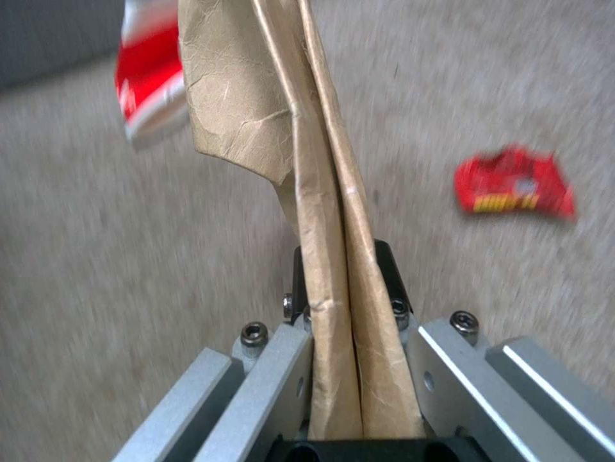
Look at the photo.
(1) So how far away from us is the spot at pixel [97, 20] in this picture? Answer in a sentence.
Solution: The spot at pixel [97, 20] sits 331 millimeters from the camera.
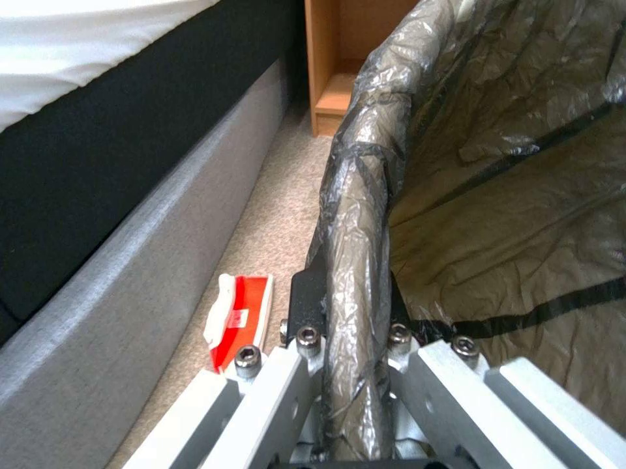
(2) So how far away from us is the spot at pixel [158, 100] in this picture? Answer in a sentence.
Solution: The spot at pixel [158, 100] sits 476 millimeters from the camera.
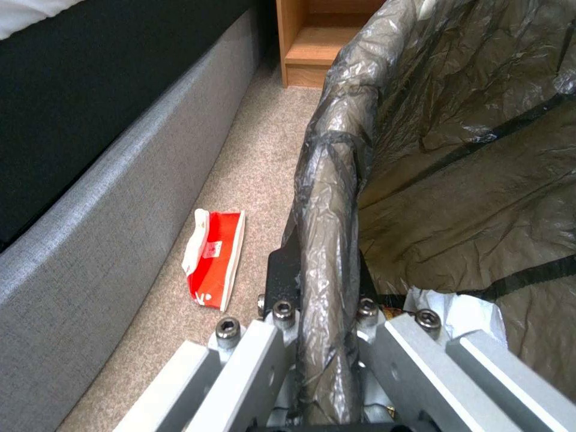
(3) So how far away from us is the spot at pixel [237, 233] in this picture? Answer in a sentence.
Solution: The spot at pixel [237, 233] sits 566 millimeters from the camera.
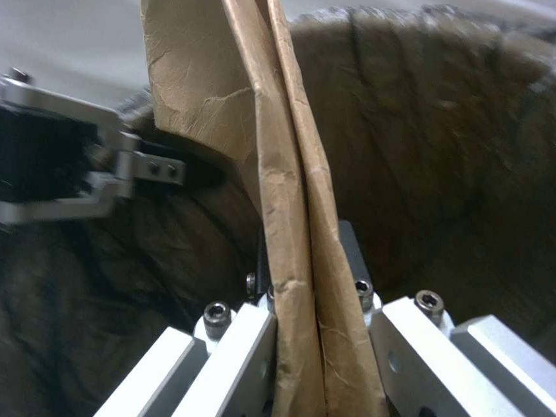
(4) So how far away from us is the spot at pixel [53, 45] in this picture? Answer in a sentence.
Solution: The spot at pixel [53, 45] sits 373 millimeters from the camera.
